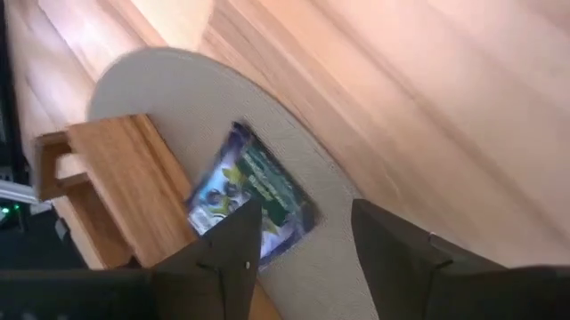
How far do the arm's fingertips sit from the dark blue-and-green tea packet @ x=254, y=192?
Around 4.5 centimeters to the dark blue-and-green tea packet @ x=254, y=192.

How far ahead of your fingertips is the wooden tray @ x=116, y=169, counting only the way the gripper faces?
I'd say 6.3 centimeters.

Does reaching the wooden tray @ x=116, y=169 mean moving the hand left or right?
Left, that's it.

